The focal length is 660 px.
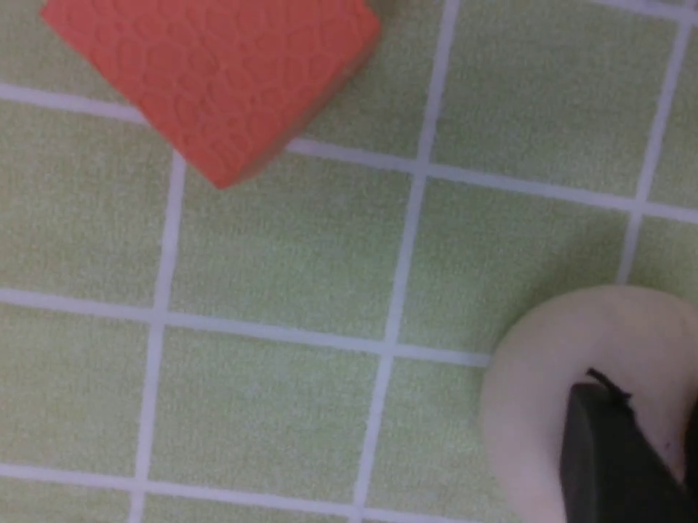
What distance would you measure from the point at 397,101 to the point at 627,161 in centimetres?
5.1

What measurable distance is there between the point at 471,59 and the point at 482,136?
1.5 cm

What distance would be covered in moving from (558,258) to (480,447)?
47mm

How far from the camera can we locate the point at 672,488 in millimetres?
77

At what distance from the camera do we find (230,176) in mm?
101

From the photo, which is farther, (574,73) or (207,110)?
(574,73)

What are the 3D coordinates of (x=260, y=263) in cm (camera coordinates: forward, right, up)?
(14.0, -1.9, 0.0)

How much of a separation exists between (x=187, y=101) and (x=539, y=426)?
0.08 m

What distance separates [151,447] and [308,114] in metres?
0.08

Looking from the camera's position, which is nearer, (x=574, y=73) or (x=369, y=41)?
(x=369, y=41)

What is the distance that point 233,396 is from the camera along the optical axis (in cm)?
14.5

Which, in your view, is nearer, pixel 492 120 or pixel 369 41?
pixel 369 41

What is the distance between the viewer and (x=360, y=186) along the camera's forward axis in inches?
5.42

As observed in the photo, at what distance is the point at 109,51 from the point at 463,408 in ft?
0.33

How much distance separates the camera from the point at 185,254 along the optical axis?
0.14 m

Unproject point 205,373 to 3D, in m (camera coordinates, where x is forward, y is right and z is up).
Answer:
(0.144, -0.031, -0.024)

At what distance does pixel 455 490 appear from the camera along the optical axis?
0.494 feet

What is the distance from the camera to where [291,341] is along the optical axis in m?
0.14

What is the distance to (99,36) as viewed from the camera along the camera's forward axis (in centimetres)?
9.5

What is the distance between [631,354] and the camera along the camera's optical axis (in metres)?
0.11

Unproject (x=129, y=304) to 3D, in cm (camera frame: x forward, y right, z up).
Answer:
(14.1, -4.6, -0.9)
